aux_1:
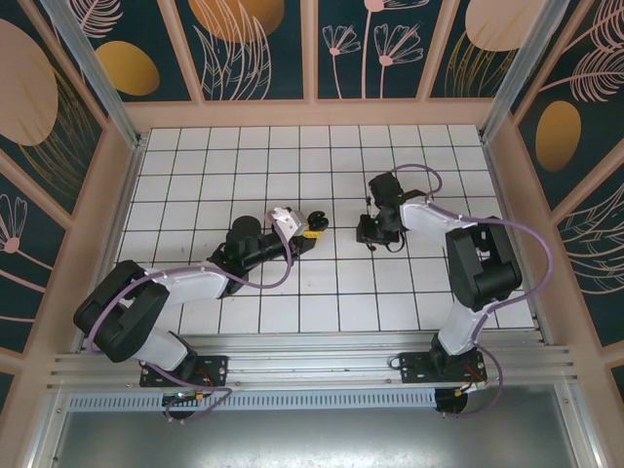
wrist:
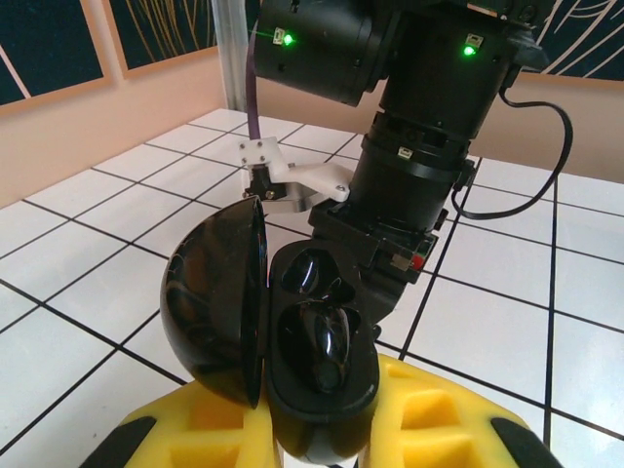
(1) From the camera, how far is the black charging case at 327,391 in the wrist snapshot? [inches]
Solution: 2.5 inches or so.
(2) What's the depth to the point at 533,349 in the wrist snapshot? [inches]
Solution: Roughly 11.6 inches.
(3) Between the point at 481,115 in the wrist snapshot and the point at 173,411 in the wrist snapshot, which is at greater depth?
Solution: The point at 481,115 in the wrist snapshot, I'd say.
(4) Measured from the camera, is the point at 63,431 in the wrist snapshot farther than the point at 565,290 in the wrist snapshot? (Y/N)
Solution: N
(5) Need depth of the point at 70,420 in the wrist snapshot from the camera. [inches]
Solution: 10.0 inches from the camera.
